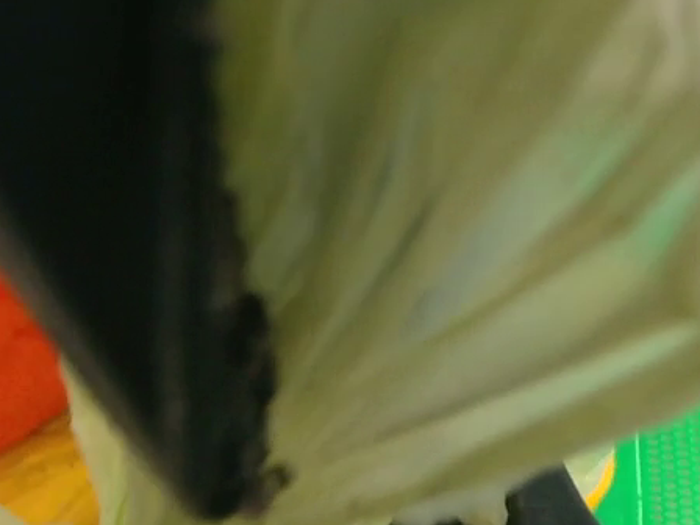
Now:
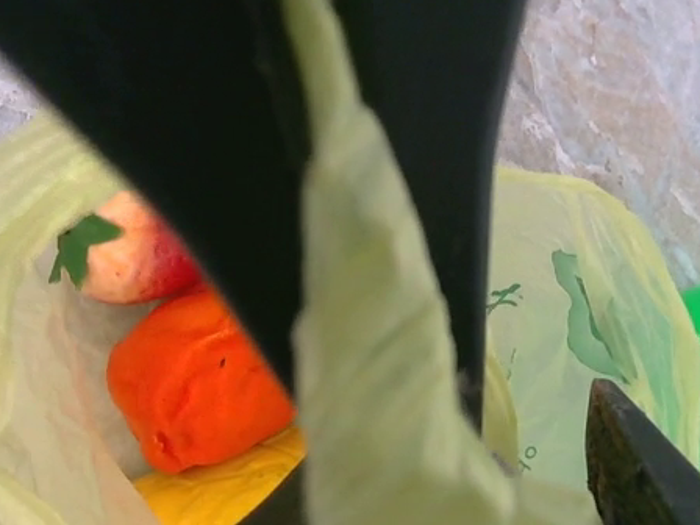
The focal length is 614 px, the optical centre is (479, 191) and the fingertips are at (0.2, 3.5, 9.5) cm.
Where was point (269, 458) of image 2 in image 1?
[53, 446]
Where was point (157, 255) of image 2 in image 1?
out of view
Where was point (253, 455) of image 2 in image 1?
[28, 446]
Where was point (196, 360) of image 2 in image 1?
out of view
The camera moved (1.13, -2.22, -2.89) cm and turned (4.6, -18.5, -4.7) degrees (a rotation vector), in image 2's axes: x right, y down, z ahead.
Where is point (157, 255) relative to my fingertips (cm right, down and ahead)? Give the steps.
Match in image 1: out of view, so can't triangulate
Depth by eye ≈ 24.3 cm
Right of the camera ≈ -12.9 cm
Down from the camera ≈ 2.6 cm
From the fingertips = (right, down, depth) - fingertips = (-12.9, 2.6, 24.3) - (0.2, 3.5, 9.5) = (-13.1, -0.9, 14.8) cm
Between the fingers? no
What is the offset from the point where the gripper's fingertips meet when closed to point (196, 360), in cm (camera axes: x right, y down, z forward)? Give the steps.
Match in image 1: out of view, so can't triangulate
Depth by eye ≈ 22.2 cm
Right of the camera = (x - centre x) × depth / focal length = (196 - 479) × 22.2 / 614 = -10.2 cm
Down from the camera = (y - centre y) × depth / focal length = (360 - 191) × 22.2 / 614 = 6.1 cm
From the fingertips = (right, down, depth) - fingertips = (-10.2, 6.1, 22.2) - (0.2, 3.5, 9.5) = (-10.4, 2.6, 12.7) cm
Between the fingers? no
